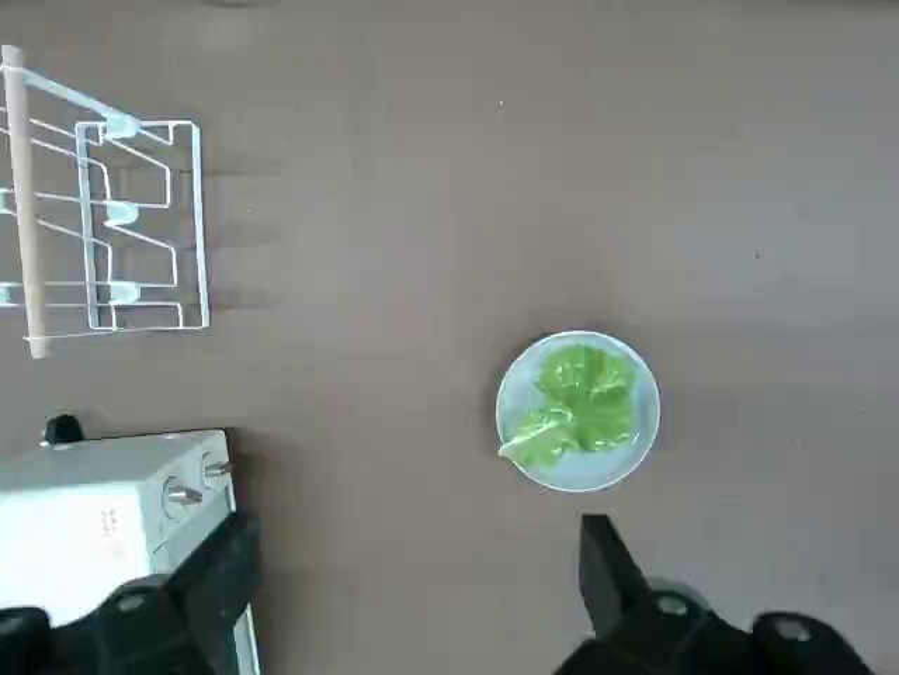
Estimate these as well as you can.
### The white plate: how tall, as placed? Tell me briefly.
It stands 18 mm high.

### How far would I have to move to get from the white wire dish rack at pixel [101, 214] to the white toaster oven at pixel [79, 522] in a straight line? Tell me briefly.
355 mm

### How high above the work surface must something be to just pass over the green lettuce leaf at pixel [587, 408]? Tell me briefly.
Its top is 19 mm up.

